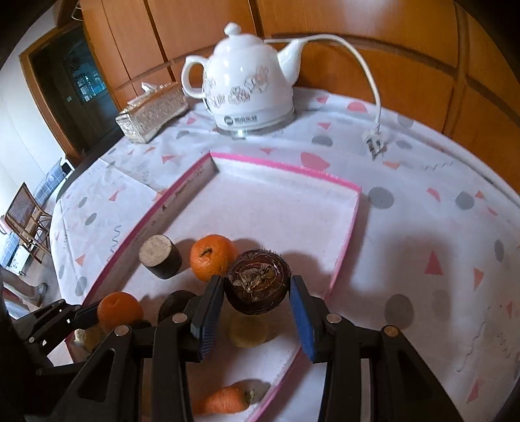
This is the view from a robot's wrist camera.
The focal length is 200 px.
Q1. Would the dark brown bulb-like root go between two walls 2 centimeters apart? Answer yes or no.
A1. no

